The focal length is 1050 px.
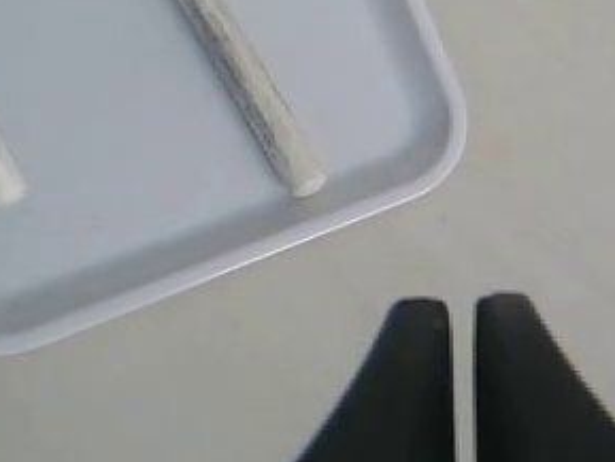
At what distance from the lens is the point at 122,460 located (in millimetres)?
368

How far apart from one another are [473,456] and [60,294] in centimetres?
15.1

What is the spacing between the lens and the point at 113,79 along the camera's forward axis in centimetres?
38.2

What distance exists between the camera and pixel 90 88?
381 millimetres

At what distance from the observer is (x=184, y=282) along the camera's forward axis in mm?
369

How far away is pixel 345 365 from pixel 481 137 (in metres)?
0.097

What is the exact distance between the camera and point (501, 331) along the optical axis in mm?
106

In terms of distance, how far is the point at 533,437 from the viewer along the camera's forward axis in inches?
3.42

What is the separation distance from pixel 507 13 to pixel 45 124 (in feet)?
0.573

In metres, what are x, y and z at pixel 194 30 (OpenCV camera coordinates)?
(-0.041, -0.073, 0.386)

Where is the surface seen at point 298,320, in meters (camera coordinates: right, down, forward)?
(-0.002, 0.031, 0.378)

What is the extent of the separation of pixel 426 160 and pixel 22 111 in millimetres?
142

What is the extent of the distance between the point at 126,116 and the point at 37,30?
4.3cm

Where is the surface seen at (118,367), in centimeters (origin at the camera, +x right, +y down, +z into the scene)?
(-6.2, 4.4, 37.1)

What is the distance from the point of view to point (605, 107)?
0.397 metres

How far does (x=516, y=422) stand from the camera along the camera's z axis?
3.53 inches

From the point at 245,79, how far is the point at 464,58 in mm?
84

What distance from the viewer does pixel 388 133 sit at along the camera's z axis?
388 millimetres
